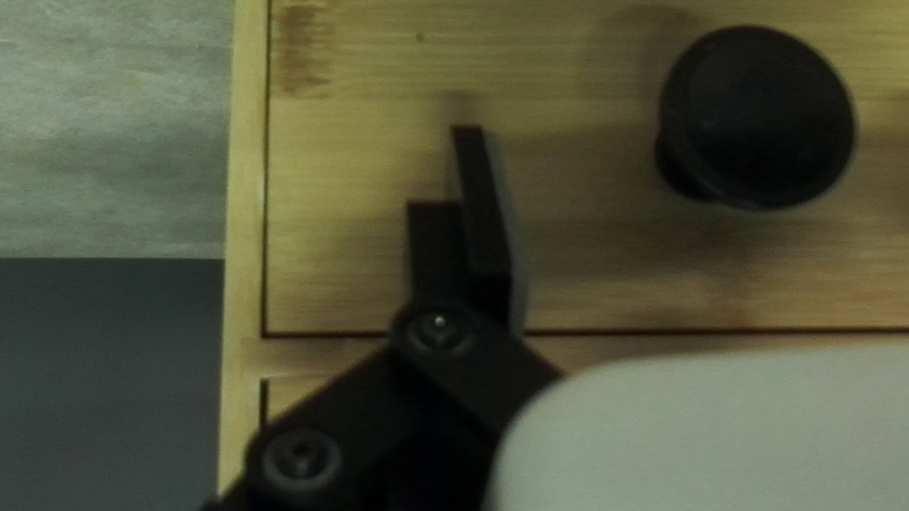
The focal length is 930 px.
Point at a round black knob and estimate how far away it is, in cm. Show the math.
Location: (756, 118)
Opposite edges: (658, 111), (855, 125)
Size in the image = √((855 − 658)² + (125 − 111)²) = 197 px
True size ≈ 3.0 cm
Distance = focal length × true size ÷ size in the image = 930 × 3.0 ÷ 197 = 14.2 cm
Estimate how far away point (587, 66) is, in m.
0.173
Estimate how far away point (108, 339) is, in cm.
53.1
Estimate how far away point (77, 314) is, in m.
0.532
